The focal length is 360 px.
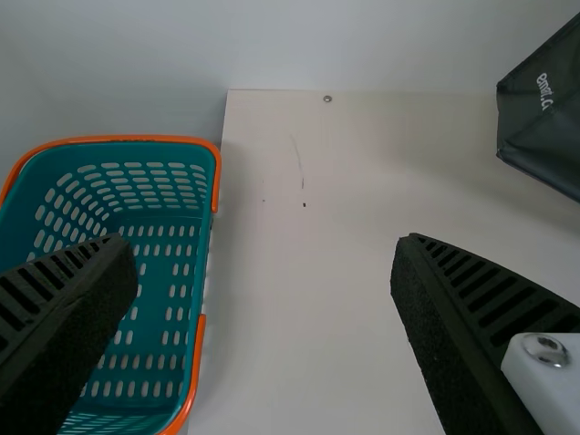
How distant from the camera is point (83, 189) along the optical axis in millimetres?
551

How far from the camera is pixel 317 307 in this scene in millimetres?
439

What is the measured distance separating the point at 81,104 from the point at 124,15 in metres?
0.219

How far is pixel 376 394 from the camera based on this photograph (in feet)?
1.301

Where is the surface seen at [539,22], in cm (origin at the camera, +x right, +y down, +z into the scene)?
(35.0, -27.4, 49.2)

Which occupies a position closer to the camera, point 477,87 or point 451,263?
point 451,263

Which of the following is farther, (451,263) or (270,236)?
(270,236)

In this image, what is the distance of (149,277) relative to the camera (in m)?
0.590

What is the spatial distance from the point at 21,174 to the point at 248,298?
0.334 metres

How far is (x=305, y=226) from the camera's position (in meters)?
0.488

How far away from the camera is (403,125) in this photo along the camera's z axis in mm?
570

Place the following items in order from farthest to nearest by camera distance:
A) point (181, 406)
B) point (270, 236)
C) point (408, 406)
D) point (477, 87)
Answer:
point (477, 87) > point (270, 236) > point (408, 406) > point (181, 406)

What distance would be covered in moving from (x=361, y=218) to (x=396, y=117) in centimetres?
19.8

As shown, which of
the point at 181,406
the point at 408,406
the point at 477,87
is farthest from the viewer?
the point at 477,87

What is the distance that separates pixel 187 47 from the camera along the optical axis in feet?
1.743

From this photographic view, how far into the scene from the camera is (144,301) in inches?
22.32

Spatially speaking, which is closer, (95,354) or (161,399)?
(95,354)

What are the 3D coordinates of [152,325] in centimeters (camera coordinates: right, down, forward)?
(-21.1, 16.5, 54.6)

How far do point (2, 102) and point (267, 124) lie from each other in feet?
1.339

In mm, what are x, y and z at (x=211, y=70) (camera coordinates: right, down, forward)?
(-127, -237, 567)

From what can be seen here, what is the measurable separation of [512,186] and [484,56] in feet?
0.675

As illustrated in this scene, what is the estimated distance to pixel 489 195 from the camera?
0.514 meters

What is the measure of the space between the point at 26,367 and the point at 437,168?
0.551 metres
